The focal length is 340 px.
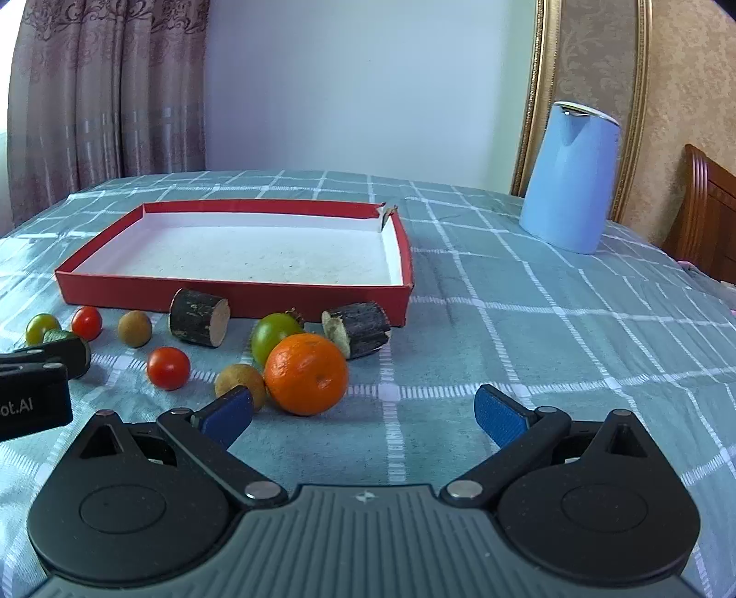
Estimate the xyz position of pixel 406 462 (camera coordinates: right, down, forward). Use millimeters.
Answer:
(19, 75, 154)

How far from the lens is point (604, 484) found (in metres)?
0.049

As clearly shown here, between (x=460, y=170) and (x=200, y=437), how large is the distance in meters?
1.176

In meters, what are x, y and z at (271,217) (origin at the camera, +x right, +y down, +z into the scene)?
(-0.113, -0.108, 0.391)

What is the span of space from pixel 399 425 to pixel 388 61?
46.00 inches

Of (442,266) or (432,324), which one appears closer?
(432,324)

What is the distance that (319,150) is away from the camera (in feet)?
3.806

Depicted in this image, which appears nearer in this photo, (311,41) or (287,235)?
(287,235)

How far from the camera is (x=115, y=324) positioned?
8.78 inches

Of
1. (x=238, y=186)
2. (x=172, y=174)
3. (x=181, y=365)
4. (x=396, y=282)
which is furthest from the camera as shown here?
(x=172, y=174)

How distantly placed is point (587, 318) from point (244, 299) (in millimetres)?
319

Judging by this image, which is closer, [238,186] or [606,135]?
[606,135]

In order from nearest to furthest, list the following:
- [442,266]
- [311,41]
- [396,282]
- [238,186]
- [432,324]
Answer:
[432,324], [396,282], [442,266], [238,186], [311,41]

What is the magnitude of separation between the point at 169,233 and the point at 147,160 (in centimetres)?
88.7

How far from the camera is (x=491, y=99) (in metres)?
0.917

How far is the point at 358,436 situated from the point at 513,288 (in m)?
0.245

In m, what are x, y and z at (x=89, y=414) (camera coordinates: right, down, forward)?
(-0.163, 0.062, 0.146)

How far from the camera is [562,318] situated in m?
0.296

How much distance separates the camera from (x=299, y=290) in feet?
0.763

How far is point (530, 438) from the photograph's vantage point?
2.88 inches

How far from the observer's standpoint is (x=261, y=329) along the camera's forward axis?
0.658 feet

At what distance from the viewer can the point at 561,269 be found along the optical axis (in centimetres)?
39.5

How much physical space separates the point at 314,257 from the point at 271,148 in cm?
106.8
